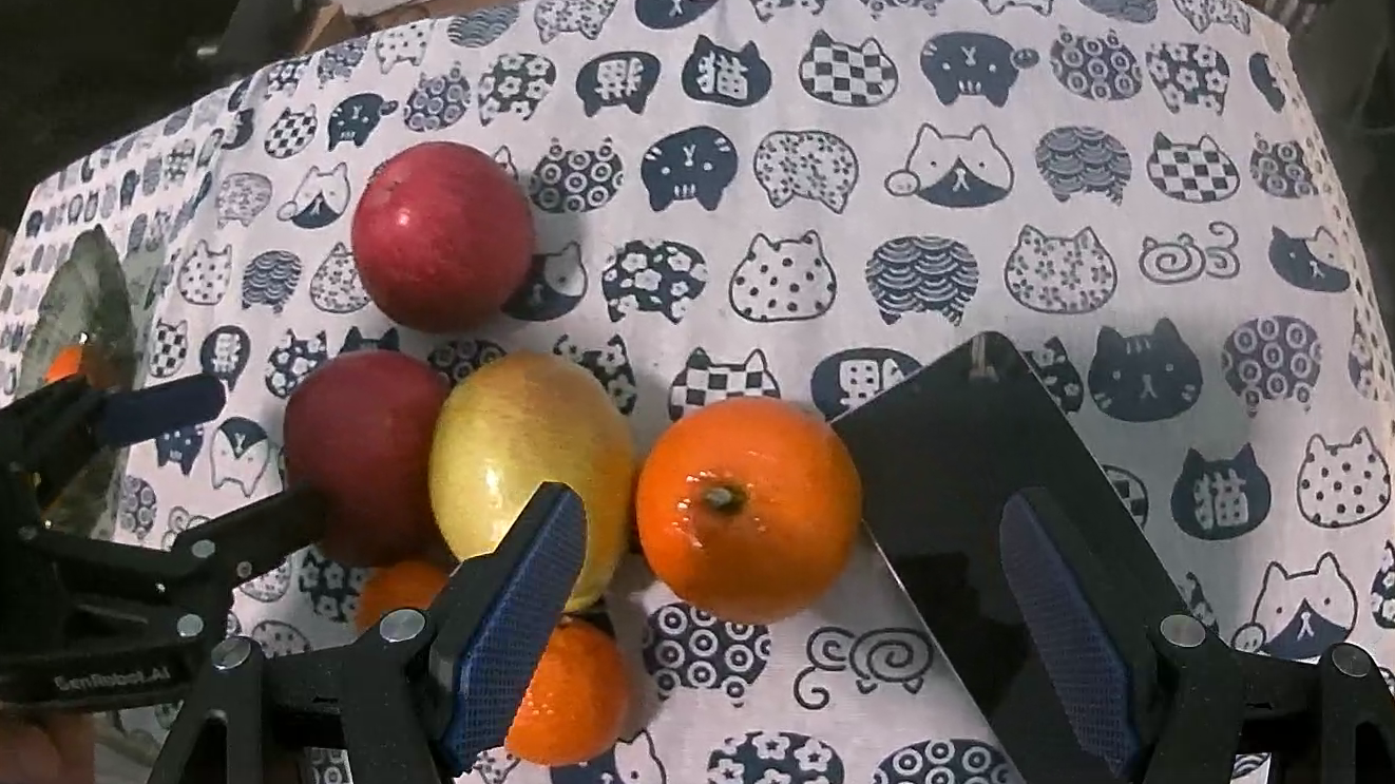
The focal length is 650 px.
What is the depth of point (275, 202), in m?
0.26
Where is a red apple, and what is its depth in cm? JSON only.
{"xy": [440, 229], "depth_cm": 19.0}
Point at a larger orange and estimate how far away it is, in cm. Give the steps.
Position in the image: (751, 486)
Endpoints: (643, 469), (852, 546)
Span in pixels = √((852 - 643)² + (546 - 469)²) = 223 px
True span ≈ 5.9 cm
Distance = focal length · true span / span in pixels = 650 · 5.9 / 223 = 17.2 cm
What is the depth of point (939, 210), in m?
0.24
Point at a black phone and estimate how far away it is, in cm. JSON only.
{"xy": [974, 429], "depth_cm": 20.1}
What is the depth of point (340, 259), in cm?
25.2
